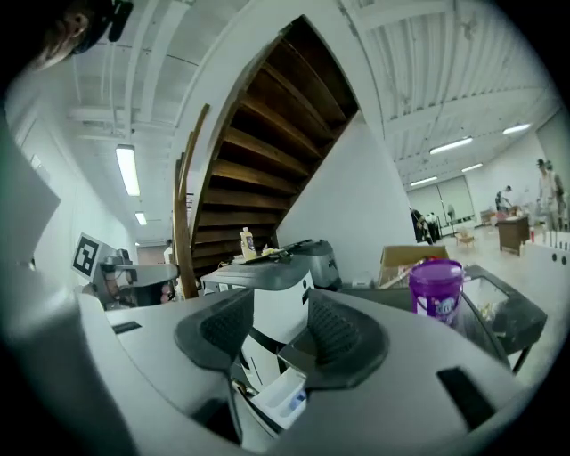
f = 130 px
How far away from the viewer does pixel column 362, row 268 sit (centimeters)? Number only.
142

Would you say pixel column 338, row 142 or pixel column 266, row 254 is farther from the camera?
pixel column 338, row 142

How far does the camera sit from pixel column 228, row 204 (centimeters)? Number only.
126

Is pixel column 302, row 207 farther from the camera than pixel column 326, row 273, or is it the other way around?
pixel column 302, row 207

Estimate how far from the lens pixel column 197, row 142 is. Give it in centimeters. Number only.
114

